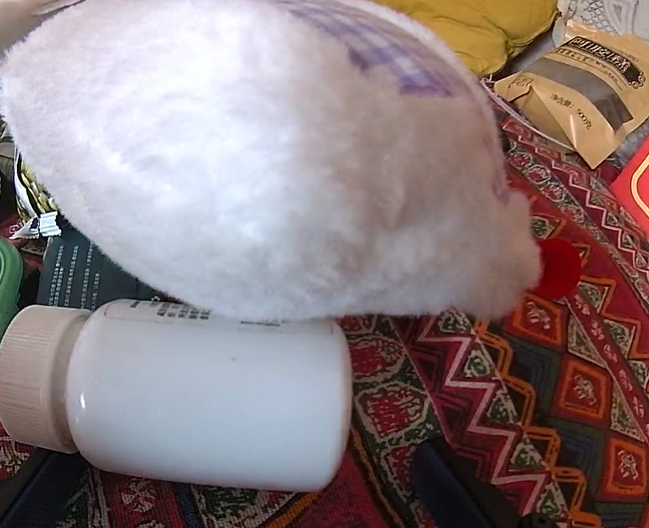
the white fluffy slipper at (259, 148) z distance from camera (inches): 2.0
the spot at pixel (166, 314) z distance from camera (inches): 3.1
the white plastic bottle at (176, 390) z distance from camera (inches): 2.7
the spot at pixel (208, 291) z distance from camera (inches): 2.5
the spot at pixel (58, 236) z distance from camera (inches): 4.7
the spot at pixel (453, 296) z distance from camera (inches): 3.2
